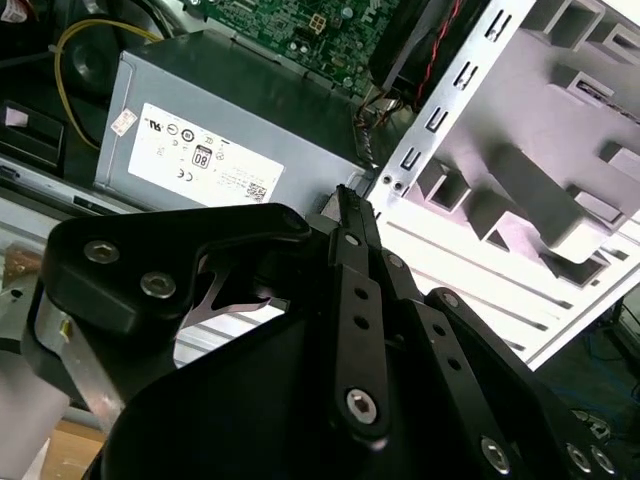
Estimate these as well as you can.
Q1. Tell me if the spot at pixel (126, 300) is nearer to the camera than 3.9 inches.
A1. Yes.

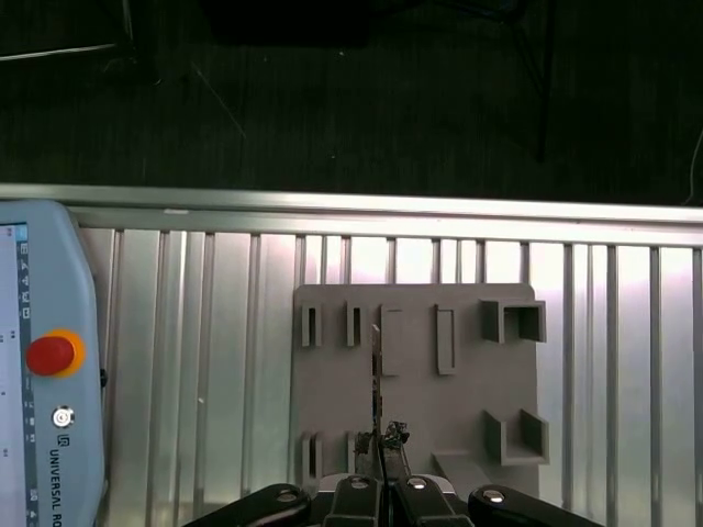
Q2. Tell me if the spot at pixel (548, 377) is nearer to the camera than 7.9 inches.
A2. No.

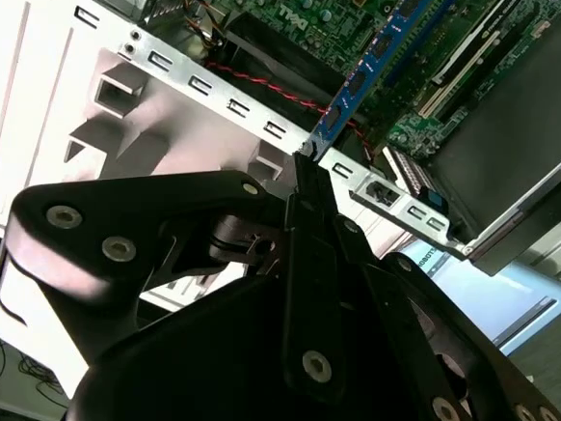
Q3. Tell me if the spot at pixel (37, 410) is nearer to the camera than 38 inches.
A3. No.

